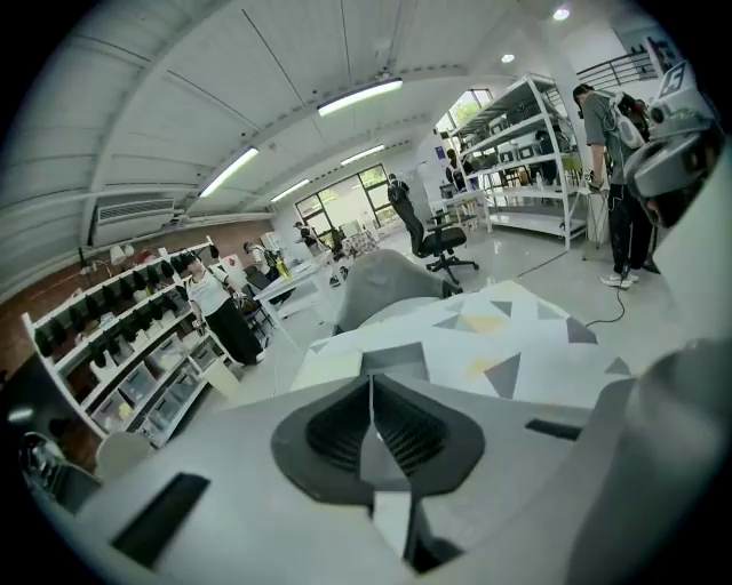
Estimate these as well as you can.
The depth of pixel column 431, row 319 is 0.4 m.
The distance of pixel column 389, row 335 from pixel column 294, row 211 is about 5.4 m.
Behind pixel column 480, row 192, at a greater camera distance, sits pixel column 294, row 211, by 2.3 m.
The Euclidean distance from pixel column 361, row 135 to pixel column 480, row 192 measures 3.1 m.
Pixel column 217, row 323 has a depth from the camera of 1.6 m.
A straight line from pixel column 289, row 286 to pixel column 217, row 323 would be 1.2 m long.
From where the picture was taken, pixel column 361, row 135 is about 3.4 m away.
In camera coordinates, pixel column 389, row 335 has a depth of 0.5 m.
